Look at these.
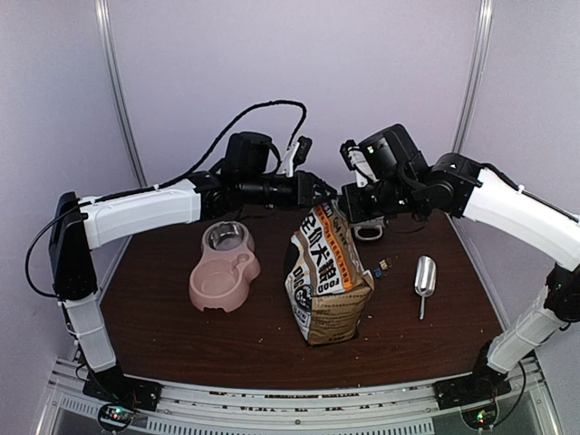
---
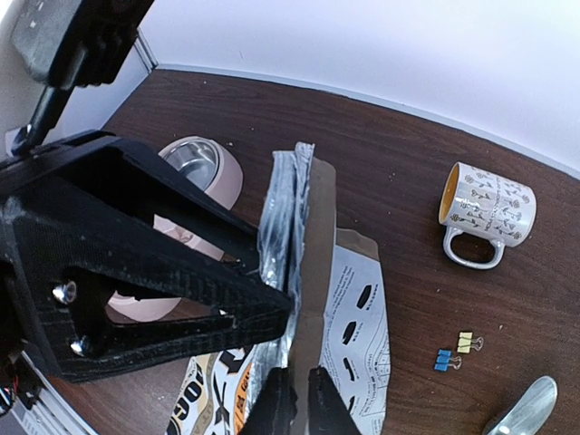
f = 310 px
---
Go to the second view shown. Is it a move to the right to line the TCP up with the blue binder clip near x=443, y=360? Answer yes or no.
yes
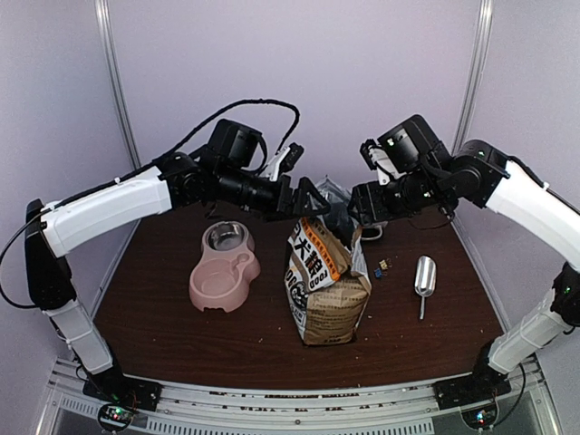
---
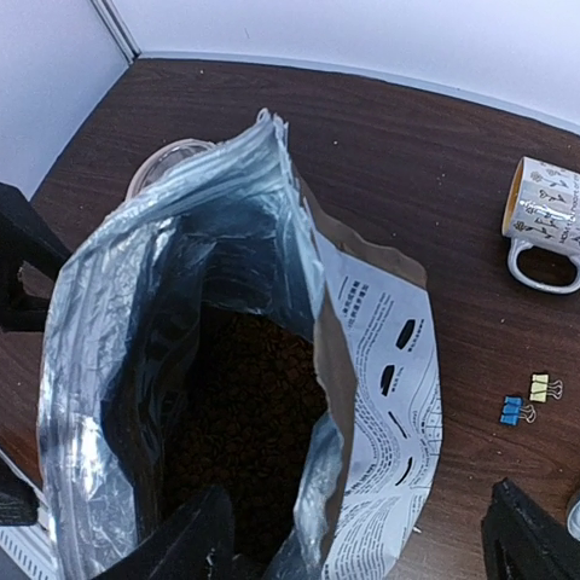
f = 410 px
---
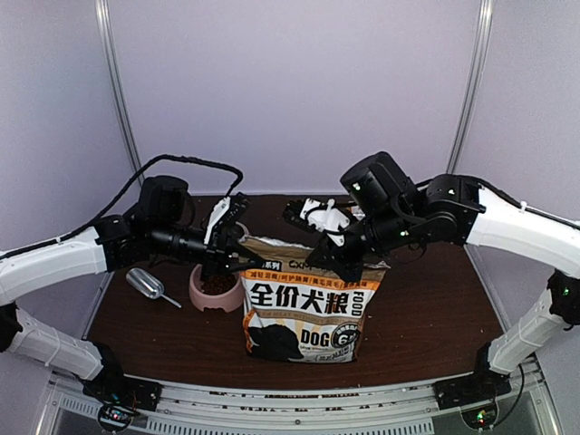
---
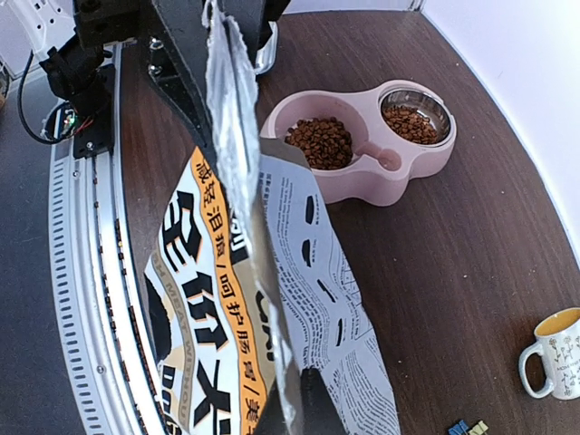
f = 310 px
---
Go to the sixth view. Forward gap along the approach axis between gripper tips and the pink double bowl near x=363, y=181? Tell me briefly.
About 299 mm along the axis.
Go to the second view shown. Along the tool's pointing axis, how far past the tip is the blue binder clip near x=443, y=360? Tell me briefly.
About 159 mm along the axis.
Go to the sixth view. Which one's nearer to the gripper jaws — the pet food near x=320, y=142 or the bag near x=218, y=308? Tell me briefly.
Closest is the bag.
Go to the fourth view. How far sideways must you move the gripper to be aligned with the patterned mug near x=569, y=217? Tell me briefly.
My estimate is 206 mm to the right.
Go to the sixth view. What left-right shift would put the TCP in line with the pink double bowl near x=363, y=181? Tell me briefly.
83 mm to the right.
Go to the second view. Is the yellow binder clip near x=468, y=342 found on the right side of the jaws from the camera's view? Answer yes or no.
yes
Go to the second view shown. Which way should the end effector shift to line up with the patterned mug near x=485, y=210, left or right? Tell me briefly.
I'd say right.
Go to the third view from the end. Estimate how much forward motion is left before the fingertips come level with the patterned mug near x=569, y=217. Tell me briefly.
Approx. 285 mm.
